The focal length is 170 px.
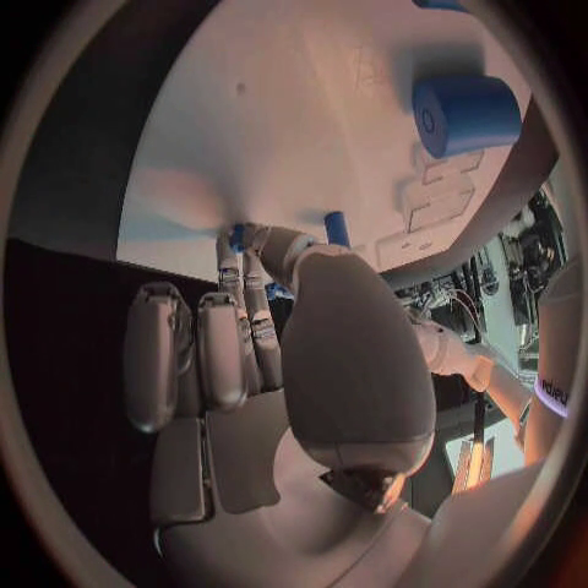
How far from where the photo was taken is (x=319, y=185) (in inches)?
4.18

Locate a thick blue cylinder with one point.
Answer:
(466, 113)

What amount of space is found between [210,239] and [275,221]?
6.2 cm

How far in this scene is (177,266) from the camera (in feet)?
0.54

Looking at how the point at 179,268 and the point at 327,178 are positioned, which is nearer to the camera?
the point at 327,178

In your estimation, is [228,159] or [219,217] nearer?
[228,159]

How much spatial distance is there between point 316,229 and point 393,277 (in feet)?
1.17

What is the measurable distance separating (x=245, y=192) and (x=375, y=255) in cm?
20.5

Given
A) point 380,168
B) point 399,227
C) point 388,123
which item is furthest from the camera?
point 399,227

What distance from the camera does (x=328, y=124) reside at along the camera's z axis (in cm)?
6.7

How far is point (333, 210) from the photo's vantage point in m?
0.13

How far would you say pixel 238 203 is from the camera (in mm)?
108

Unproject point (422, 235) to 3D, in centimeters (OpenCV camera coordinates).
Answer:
(17.8, -6.2, 17.7)

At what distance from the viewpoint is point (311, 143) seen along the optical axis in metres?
0.08

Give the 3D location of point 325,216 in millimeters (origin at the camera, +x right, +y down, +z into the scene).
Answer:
(31, -55, 140)

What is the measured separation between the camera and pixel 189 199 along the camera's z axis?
0.09 meters

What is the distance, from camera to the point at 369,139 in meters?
0.07

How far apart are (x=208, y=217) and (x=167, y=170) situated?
0.153 feet
